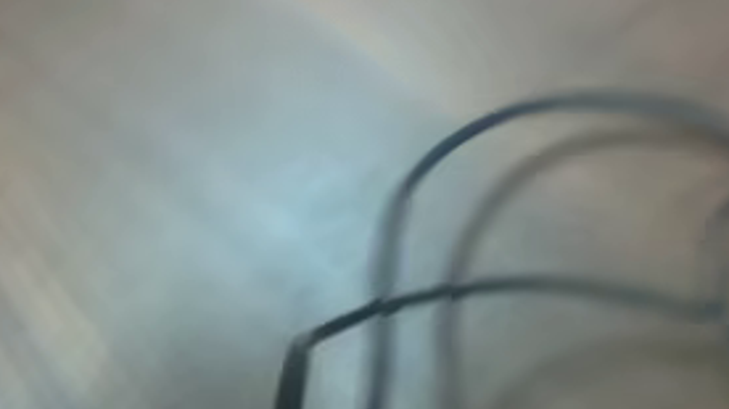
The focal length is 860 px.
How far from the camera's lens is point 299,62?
1.068 ft

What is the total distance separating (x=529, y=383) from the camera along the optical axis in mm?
242

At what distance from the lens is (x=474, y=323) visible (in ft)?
0.836

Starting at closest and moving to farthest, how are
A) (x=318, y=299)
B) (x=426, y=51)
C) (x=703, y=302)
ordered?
(x=703, y=302)
(x=318, y=299)
(x=426, y=51)

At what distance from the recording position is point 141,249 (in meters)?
0.290

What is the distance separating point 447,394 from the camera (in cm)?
24.4

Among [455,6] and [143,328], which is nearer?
[143,328]

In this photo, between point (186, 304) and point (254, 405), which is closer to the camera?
point (254, 405)

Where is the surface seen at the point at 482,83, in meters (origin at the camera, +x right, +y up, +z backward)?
(0.039, 0.041, -0.305)

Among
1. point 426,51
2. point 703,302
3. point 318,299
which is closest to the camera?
point 703,302

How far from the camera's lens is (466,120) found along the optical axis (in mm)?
297

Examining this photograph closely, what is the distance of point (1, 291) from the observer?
29.0 centimetres

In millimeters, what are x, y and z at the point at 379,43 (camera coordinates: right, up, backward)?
(4, 58, -323)

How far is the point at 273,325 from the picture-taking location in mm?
265

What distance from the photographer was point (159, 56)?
13.43 inches

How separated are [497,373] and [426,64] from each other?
0.120 meters

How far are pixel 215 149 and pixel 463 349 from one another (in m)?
0.119

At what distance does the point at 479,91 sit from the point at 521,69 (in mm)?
16

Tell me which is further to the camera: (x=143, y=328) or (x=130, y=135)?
(x=130, y=135)

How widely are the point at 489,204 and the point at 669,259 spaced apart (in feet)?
0.180

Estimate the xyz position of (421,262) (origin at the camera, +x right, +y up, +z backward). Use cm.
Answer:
(1.7, -1.8, -26.9)

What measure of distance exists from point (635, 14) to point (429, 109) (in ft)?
0.253
